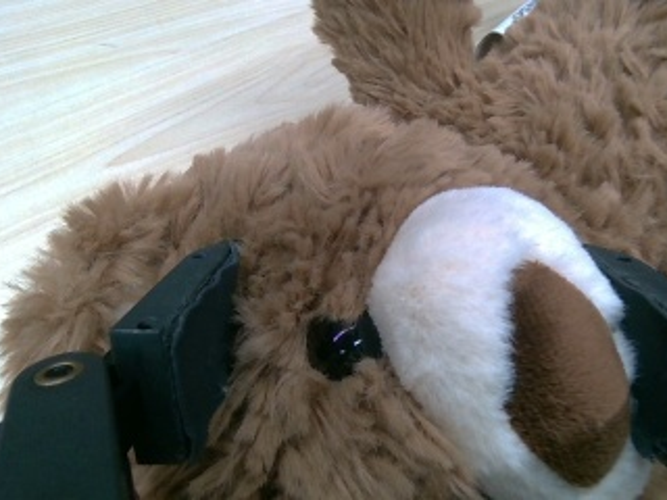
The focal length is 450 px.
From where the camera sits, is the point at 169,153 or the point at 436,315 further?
the point at 169,153

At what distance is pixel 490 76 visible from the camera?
0.566ft

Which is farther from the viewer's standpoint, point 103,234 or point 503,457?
point 103,234

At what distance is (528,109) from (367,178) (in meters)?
0.08

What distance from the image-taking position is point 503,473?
74mm

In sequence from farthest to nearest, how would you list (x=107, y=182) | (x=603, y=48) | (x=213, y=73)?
(x=213, y=73) > (x=107, y=182) > (x=603, y=48)

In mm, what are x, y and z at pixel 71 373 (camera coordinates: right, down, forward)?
(-38, 18, 68)

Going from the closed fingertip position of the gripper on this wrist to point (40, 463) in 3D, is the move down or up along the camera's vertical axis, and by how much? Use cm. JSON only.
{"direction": "down", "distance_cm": 1.6}

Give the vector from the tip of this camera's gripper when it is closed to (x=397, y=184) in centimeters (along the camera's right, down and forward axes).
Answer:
(0.0, -2.6, 1.4)

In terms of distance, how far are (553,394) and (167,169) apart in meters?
0.18

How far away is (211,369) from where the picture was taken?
8.7 cm

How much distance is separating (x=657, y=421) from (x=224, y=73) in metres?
0.23

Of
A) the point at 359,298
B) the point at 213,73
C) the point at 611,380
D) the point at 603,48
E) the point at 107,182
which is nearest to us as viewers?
the point at 611,380

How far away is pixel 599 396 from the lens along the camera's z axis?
6.9cm

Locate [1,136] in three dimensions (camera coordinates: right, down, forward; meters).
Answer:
(-0.147, -0.050, 0.209)

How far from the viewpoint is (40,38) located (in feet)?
0.78

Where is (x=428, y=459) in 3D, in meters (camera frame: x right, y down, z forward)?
(0.017, 0.037, 0.080)

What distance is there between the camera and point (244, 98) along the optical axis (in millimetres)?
226

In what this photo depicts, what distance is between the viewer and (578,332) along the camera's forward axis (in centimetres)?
7.4

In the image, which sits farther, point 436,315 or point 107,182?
point 107,182

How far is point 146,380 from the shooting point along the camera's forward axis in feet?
0.24

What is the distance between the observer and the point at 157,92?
8.87 inches

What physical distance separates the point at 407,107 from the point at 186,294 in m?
0.13

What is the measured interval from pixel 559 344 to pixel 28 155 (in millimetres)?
223

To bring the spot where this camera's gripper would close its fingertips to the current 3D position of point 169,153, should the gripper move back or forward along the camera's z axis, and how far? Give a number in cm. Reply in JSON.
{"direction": "forward", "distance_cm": 9.6}

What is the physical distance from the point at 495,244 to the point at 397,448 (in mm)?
43

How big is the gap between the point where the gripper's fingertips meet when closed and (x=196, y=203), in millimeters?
59
